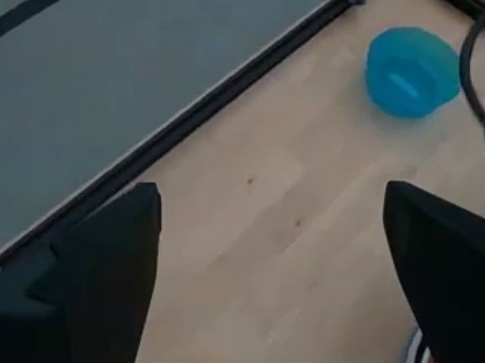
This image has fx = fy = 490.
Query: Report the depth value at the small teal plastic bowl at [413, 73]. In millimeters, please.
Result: 634 mm
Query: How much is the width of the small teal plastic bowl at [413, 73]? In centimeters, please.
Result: 11.6 cm
